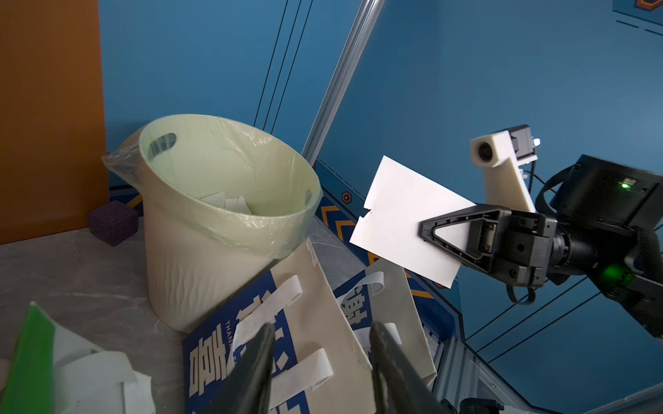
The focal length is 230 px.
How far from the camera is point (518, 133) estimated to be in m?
0.237

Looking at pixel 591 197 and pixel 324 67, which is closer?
pixel 591 197

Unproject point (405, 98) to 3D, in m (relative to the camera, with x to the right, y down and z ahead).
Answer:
(0.239, -0.288, 0.679)

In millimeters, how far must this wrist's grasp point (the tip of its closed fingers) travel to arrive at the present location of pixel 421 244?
184

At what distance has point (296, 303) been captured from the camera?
30.2cm

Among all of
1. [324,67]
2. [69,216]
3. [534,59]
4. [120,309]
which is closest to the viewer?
[120,309]

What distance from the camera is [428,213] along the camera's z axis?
0.245 metres

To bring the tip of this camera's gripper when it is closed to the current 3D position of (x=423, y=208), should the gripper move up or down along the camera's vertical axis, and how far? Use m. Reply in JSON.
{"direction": "up", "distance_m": 0.045}

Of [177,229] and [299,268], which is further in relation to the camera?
[299,268]

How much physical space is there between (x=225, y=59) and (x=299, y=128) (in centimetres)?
33.8

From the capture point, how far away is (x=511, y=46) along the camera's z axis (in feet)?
1.718

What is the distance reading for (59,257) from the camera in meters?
0.419

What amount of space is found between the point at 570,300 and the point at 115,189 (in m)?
1.045

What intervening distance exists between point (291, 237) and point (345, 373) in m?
0.159

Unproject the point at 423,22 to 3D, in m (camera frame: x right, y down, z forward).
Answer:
(0.265, -0.454, 0.620)

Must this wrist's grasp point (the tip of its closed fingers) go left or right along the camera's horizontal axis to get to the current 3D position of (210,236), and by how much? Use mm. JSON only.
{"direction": "left", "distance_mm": 132}

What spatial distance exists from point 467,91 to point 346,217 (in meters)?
0.508

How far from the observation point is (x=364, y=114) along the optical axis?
30.09 inches

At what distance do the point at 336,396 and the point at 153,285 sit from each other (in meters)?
0.330

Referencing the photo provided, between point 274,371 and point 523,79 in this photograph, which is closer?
point 274,371

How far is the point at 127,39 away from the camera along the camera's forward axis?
14.76 inches

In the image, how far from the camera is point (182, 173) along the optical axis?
1.428 ft

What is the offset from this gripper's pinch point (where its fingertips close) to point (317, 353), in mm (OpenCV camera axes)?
(-7, 104, 160)

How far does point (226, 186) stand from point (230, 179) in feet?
0.065

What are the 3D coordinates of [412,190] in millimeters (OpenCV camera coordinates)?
(91, -12, 241)

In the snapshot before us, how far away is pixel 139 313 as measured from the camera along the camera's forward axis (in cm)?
40.9

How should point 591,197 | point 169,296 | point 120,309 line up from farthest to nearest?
1. point 120,309
2. point 169,296
3. point 591,197
